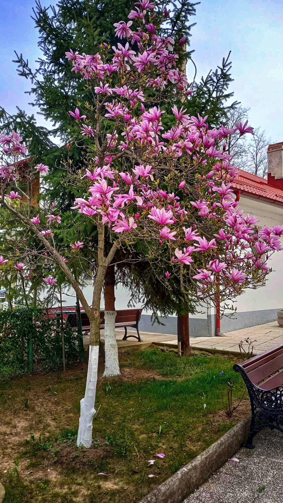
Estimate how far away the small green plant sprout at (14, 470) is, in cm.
308.0
